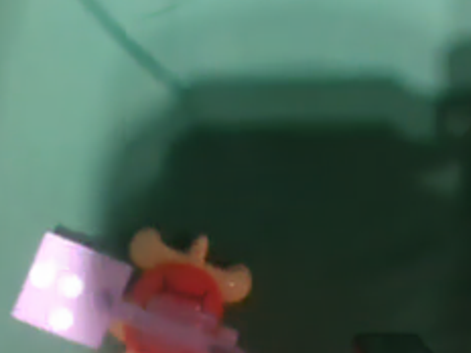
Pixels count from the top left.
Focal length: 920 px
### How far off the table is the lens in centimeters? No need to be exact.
40

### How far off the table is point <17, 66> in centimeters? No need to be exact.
0

